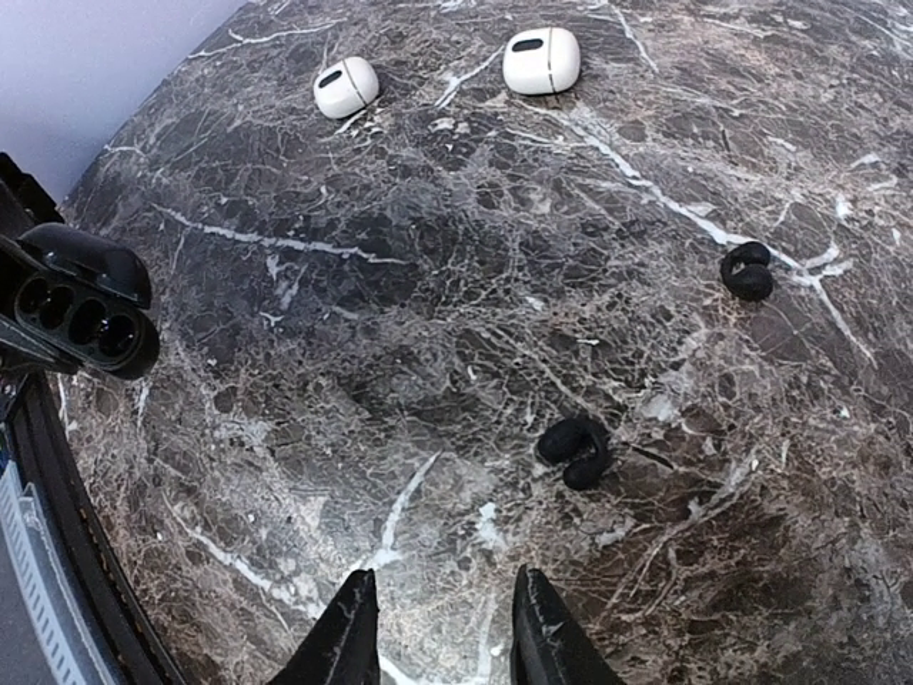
1. Operator check: the black earbud located at (746, 277) left or right of TCP? Answer in a sentence.
With respect to the fingers, the black earbud located at (746, 277) is located on the right.
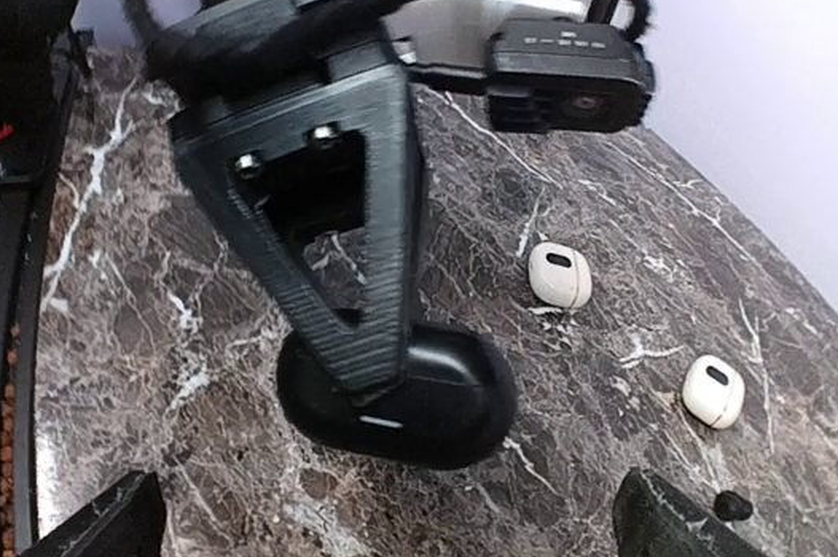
2. Operator check: the black roundish earbud located at (446, 416) left or right of TCP? Answer in a sentence.
With respect to the fingers, the black roundish earbud located at (446, 416) is located on the right.
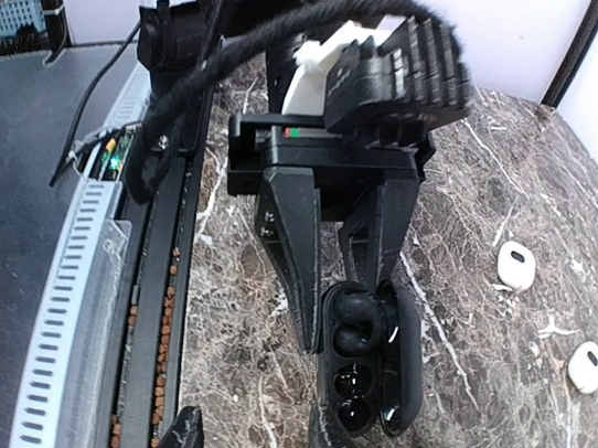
3. Operator check: the black roundish earbud located at (359, 312) left or right of TCP? Answer in a sentence.
With respect to the fingers, the black roundish earbud located at (359, 312) is located on the right.
